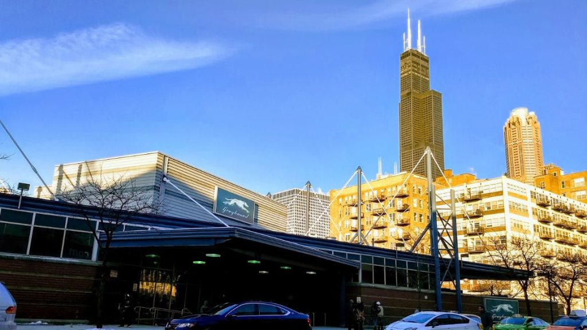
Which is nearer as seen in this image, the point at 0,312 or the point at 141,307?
the point at 0,312

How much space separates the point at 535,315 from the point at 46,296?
144 feet

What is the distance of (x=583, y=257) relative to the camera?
66125 millimetres

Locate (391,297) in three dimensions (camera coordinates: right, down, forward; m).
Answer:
(6.88, 9.31, 36.53)

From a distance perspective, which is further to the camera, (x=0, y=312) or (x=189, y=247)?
(x=189, y=247)

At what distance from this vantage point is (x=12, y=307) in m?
10.4

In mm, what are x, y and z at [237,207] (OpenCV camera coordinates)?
(-4590, 3460, 42594)

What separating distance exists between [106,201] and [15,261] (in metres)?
6.86

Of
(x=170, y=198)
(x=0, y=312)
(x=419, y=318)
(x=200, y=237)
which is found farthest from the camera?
(x=170, y=198)

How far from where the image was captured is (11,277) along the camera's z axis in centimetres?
2284

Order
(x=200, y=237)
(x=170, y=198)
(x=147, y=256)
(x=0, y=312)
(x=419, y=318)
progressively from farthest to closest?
(x=170, y=198) > (x=147, y=256) > (x=200, y=237) > (x=419, y=318) > (x=0, y=312)

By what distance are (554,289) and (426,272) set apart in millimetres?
25151

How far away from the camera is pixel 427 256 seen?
4134 cm

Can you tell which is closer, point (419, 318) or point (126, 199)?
point (419, 318)

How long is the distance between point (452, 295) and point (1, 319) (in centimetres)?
3814

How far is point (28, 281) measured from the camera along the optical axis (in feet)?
76.1

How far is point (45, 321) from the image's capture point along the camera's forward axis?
23219 millimetres

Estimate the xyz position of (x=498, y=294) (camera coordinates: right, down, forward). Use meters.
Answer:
(24.44, 15.48, 61.84)

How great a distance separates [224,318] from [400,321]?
6418 millimetres

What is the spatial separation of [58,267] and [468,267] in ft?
104

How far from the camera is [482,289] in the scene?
74812mm

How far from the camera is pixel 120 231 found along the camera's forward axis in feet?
85.3

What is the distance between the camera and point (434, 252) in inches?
1523
